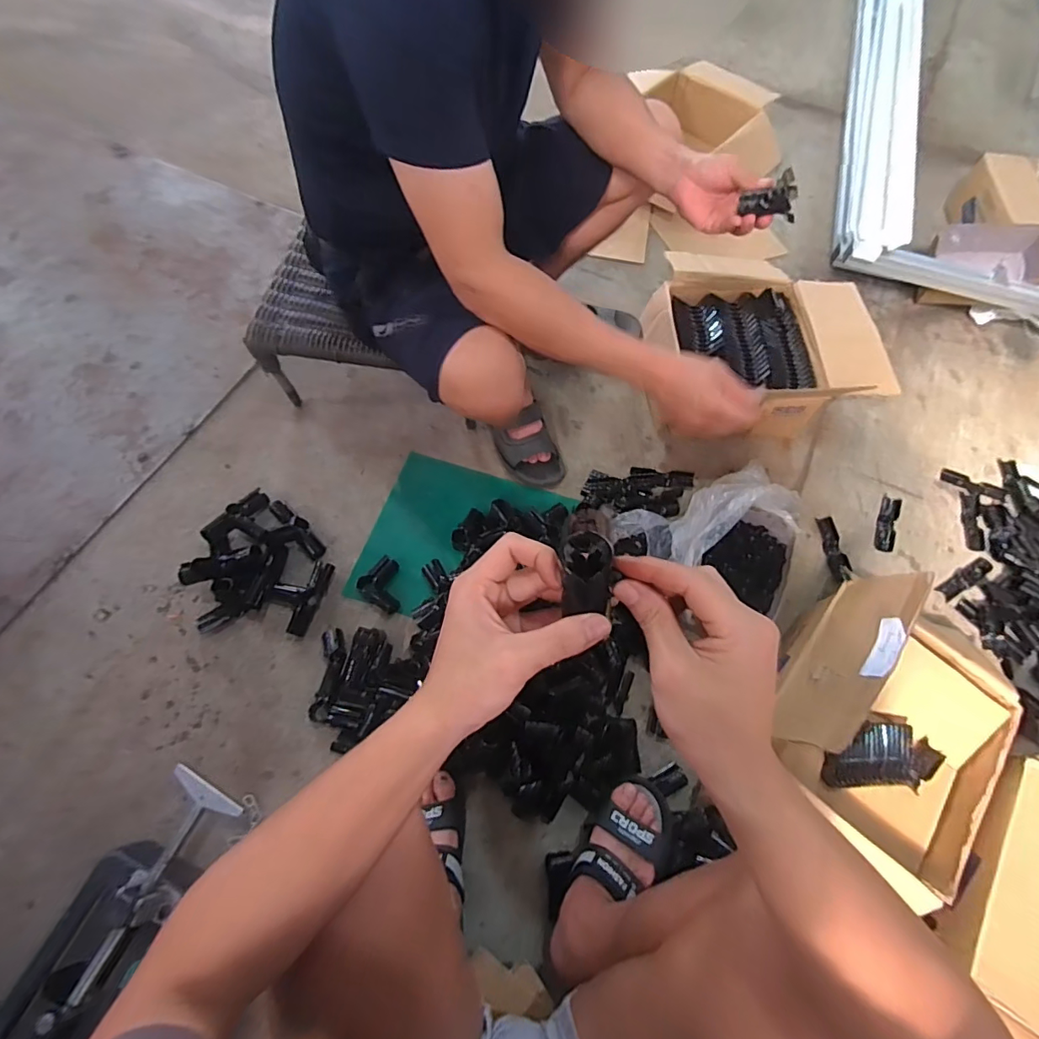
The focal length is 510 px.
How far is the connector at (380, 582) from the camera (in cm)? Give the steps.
Opposite edges: (387, 556), (387, 614)
Actual span ~ 10.3 cm
Span in the image = 614 - 556 = 58 px
Depth = focal length * actual span / span in the image = 510 * 10.3 / 58 = 90.6 cm
